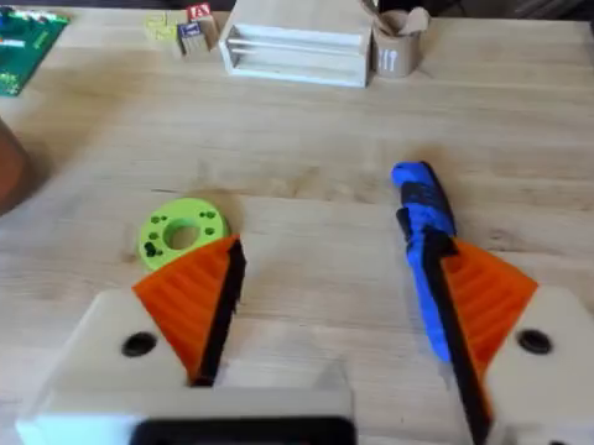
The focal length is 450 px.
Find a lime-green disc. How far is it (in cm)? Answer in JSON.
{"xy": [191, 214], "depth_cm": 47.4}
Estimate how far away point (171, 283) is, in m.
0.151
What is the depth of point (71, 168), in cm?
53.6
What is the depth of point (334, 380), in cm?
40.5
